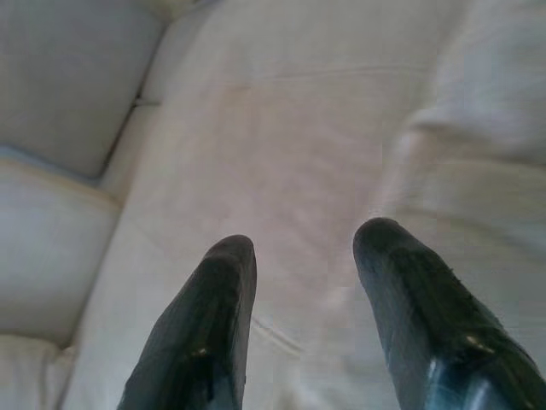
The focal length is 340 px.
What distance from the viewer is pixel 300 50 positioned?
0.380 metres

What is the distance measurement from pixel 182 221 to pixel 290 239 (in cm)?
21.6

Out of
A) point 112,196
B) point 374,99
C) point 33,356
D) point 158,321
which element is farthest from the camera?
point 112,196

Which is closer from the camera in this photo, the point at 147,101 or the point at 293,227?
the point at 293,227

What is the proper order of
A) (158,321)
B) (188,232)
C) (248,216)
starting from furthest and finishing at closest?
(188,232) > (248,216) > (158,321)

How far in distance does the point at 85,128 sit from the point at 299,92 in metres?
0.861

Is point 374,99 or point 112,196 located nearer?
point 374,99

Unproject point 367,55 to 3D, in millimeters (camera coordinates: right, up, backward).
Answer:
(84, 133, -299)

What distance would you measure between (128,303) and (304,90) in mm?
390

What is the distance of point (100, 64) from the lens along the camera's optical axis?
0.980m

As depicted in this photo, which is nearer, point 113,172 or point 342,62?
point 342,62

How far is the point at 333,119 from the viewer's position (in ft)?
0.982

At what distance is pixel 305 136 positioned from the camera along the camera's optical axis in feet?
1.047

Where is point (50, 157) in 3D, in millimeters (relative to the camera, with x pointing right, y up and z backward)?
(-635, 142, -973)

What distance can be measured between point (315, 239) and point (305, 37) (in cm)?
24.5

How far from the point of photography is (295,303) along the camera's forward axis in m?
0.257

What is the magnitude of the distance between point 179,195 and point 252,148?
0.160 m

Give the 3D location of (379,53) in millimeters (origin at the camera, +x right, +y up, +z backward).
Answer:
(91, 131, -289)

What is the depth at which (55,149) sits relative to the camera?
0.969m

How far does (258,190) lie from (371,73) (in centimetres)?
14.9

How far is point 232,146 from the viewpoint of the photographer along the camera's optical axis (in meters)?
0.417

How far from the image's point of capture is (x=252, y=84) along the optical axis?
435 mm

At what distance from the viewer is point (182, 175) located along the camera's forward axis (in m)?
0.505
